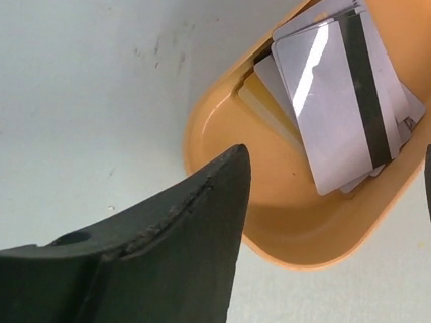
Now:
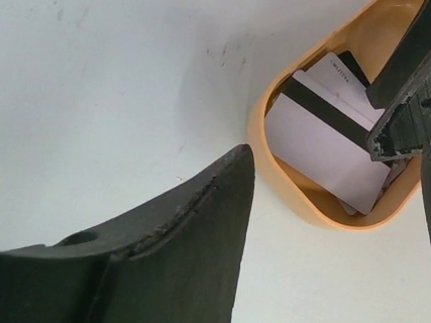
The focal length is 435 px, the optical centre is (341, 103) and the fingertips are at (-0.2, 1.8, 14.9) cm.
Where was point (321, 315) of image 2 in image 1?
out of view
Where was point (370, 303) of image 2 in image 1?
[346, 322]
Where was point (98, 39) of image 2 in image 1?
out of view
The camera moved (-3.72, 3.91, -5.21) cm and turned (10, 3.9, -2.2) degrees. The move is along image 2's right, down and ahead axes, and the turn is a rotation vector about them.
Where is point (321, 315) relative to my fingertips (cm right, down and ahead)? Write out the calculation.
In image 1: out of view, so can't triangulate
Depth by eye ≈ 25.3 cm
Right of the camera = (x − centre x) × depth ÷ focal length = (321 − 341) × 25.3 ÷ 435 = -1.2 cm
Down from the camera = (y − centre y) × depth ÷ focal length = (315 − 103) × 25.3 ÷ 435 = 12.3 cm
From the fingertips = (right, down, depth) − fingertips = (-1.2, 12.3, 25.3) − (-0.2, 1.8, 14.9) = (-1.0, 10.5, 10.4) cm
If I closed now, would that point be between the fingertips? no
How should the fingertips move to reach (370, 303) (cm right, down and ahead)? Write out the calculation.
In image 1: (346, 322)
Lens distortion: small
Corrected for the turn = (346, 322) rotated by (-10, -3.9, 2.2) degrees = (304, 428)
Shift in y = 428 − 303 = 125 px
Pixels from centre = 428 − 103 = 325 px
Depth = (focal length × move down − pixels from centre × move ahead) ÷ shift = (435 × 3.91 − 325 × (-5.21)) ÷ 125 = (1700.85 − (-1693.25)) ÷ 125 = 3394.1 ÷ 125 = 27.2 cm
Right of the camera = (x − centre x) × depth ÷ focal length = (370 − 341) × 27.2 ÷ 435 = 1.8 cm
Down from the camera = (y − centre y) × depth ÷ focal length = (303 − 103) × 27.2 ÷ 435 = 12.5 cm
From the fingertips = (right, down, depth) − fingertips = (1.8, 12.5, 27.2) − (-0.2, 1.8, 14.9) = (2.0, 10.7, 12.3) cm
If I closed now, would that point be between the fingertips? no
